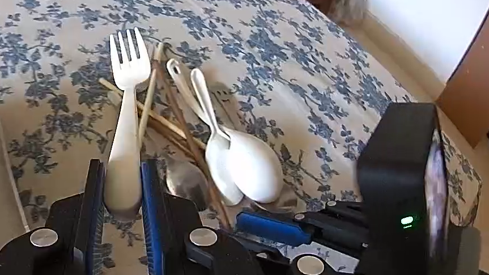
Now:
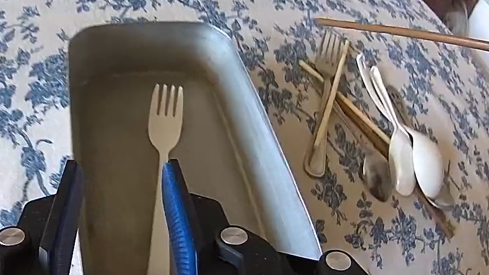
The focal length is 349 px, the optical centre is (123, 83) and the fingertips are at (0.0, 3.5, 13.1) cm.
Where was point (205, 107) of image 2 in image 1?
out of view
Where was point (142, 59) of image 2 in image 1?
out of view
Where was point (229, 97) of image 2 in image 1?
[1, 133]
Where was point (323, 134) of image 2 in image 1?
[117, 151]
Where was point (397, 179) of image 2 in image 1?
[216, 187]
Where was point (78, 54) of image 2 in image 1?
out of view
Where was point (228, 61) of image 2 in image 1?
out of view
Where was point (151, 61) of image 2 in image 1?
out of view
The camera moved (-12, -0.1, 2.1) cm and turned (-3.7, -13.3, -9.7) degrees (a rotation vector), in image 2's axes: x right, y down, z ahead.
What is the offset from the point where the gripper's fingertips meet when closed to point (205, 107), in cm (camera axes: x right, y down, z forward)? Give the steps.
In image 1: out of view, so can't triangulate
Depth ≈ 27.4 cm
Right of the camera ≈ 6.6 cm
Down from the camera ≈ 1.9 cm
From the fingertips = (right, down, depth) - fingertips = (6.6, 1.9, 27.4) - (0.0, 3.5, 13.1) = (6.6, -1.6, 14.3) cm
Is that point where the fingertips would close? no
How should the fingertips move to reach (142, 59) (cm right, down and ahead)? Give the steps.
In image 1: out of view, so can't triangulate
Depth ≈ 28.3 cm
Right of the camera = (x - centre x) * depth / focal length = (142 - 123) * 28.3 / 349 = 1.5 cm
Down from the camera = (y - centre y) * depth / focal length = (59 - 83) * 28.3 / 349 = -1.9 cm
From the fingertips = (right, down, depth) - fingertips = (1.5, -1.9, 28.3) - (0.0, 3.5, 13.1) = (1.5, -5.4, 15.2) cm
Is that point where the fingertips would close? no
